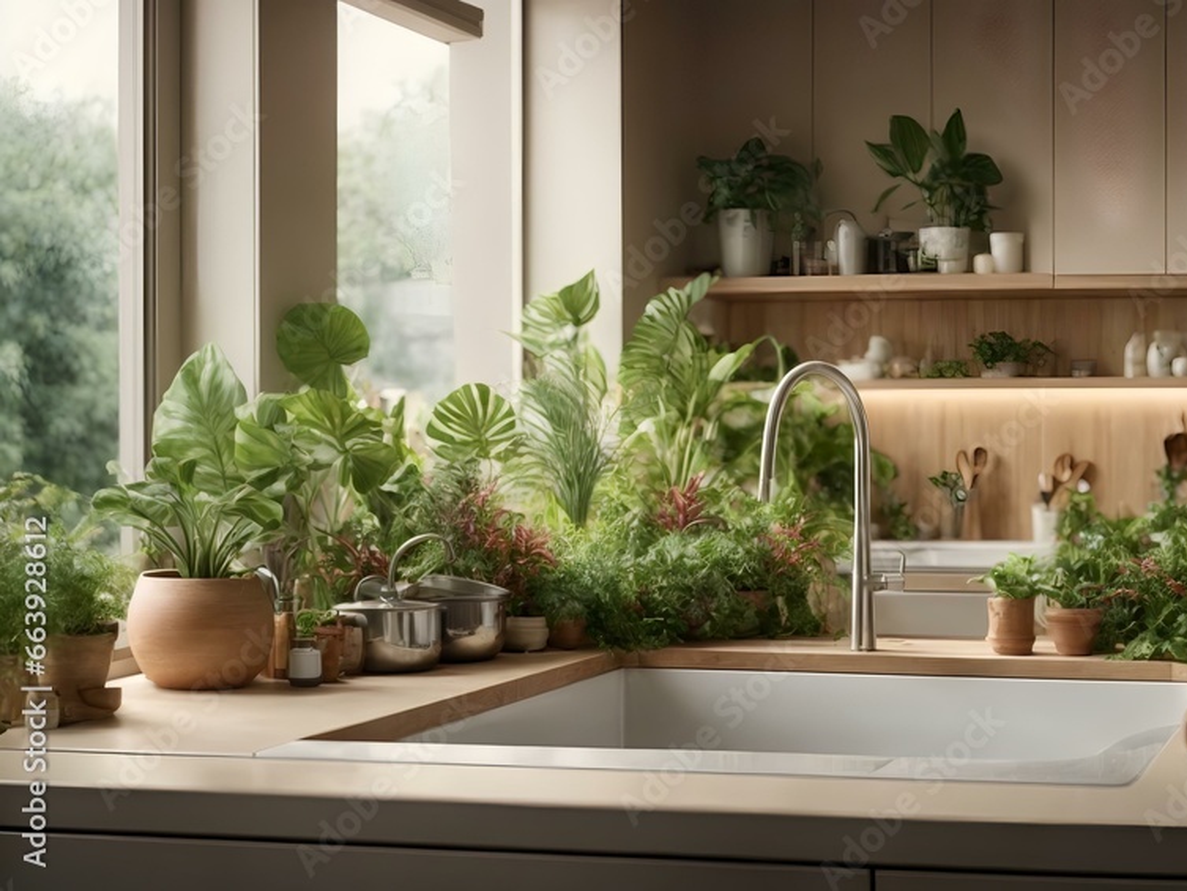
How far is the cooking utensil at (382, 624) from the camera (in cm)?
255.5
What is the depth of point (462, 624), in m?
2.664
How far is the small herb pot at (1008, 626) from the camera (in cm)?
269.5
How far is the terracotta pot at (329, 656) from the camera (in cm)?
245.5
